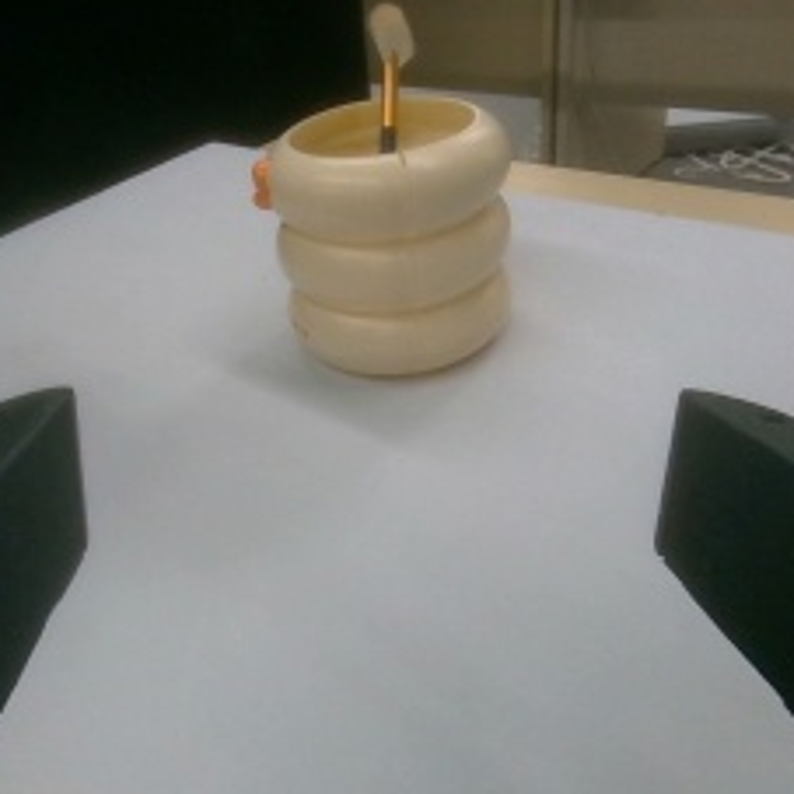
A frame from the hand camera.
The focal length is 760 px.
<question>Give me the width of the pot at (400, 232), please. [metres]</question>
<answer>About 0.098 m, judging by the image.</answer>
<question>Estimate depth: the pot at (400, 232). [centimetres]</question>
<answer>Around 29.6 cm.</answer>
